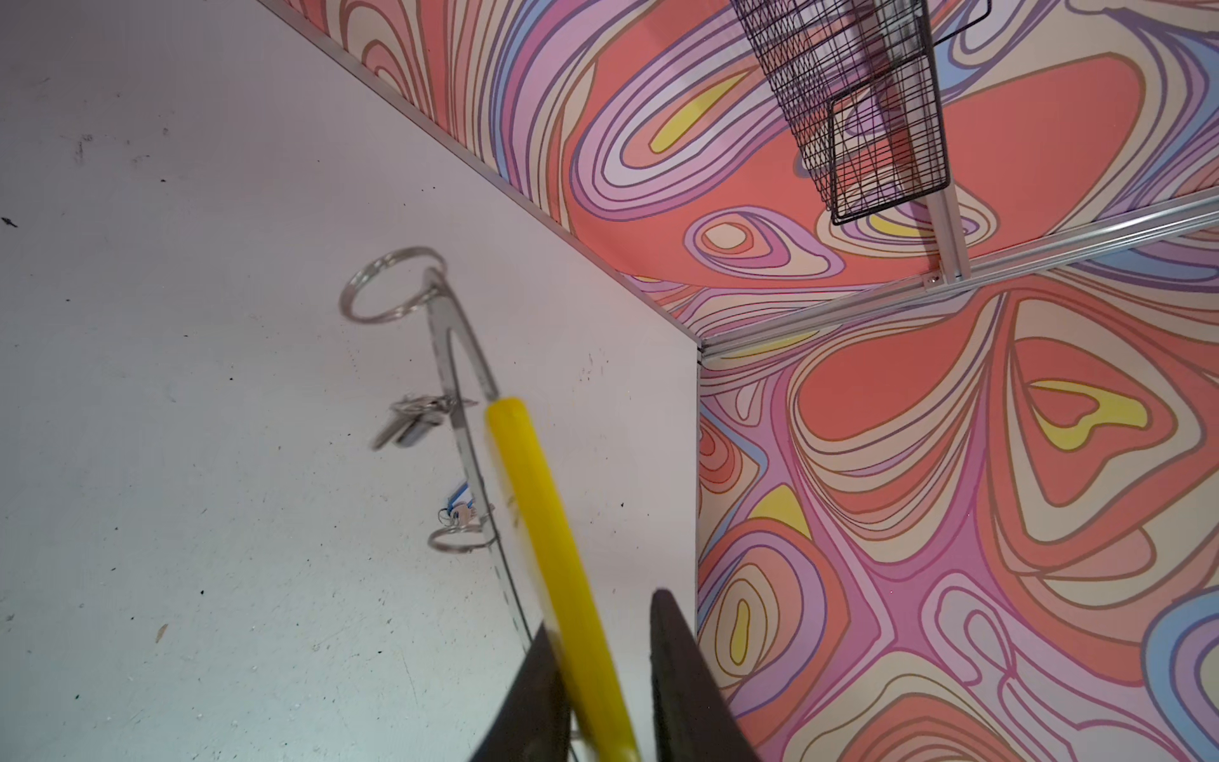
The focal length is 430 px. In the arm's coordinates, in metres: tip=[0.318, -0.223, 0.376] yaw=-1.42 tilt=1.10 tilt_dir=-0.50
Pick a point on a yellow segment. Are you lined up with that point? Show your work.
Yellow segment: at (573, 623)
Going straight down, the gripper lands at: (229, 558)
Gap right in the image ~ -0.028 m, ignoring height (the point only appears right of the landing spot because of the viewpoint)
Gap up in the image ~ 0.005 m, ignoring height (the point only appears below the landing spot because of the viewpoint)
Image right, in the arm's axes = (cos(yaw), sin(yaw)) = (cos(-1.42), sin(-1.42)) = (0.150, -0.989)
Image up, in the arm's axes = (-sin(yaw), cos(yaw)) = (0.989, 0.150)
Move = gap right * image right + gap up * image up = -0.028 * (0.150, -0.989) + 0.005 * (0.989, 0.150) = (0.001, 0.028) m
New position = tip + move = (0.318, -0.223) + (0.001, 0.028) = (0.319, -0.195) m
Length of the move = sqrt(0.001**2 + 0.028**2) = 0.028 m
Lined up (within 0.02 m)? 0.028 >= 0.02, so no
